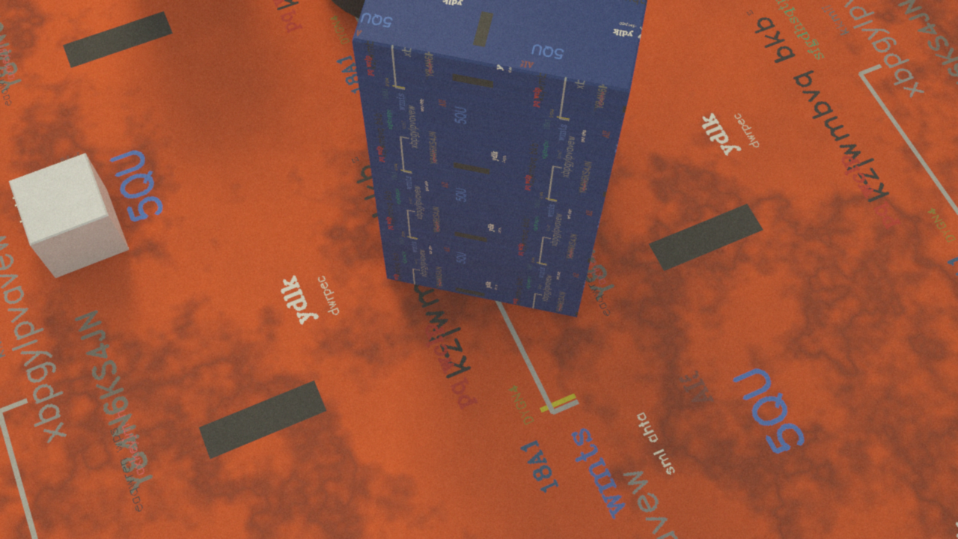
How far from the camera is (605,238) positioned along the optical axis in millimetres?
542

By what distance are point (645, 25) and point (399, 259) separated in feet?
0.64

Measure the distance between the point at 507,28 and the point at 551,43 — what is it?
15 mm

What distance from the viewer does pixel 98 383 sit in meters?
0.51

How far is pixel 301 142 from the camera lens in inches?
22.15

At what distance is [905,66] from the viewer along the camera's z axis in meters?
0.59

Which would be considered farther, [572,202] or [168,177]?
[168,177]

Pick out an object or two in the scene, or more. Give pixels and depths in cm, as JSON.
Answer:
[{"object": "box", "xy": [495, 138], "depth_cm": 39.9}]

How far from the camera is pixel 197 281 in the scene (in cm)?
53.0

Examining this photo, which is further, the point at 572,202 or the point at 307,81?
the point at 307,81

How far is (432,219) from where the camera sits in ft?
1.53

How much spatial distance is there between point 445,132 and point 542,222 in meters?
0.07

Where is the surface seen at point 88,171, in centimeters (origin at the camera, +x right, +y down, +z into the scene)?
(-17.7, -4.5, 51.3)

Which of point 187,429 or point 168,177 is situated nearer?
point 187,429

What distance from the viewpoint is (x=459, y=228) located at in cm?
46.8

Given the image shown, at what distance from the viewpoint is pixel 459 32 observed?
36.5cm

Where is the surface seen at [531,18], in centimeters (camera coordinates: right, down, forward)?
(1.7, -8.2, 36.8)

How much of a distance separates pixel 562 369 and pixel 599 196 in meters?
0.12
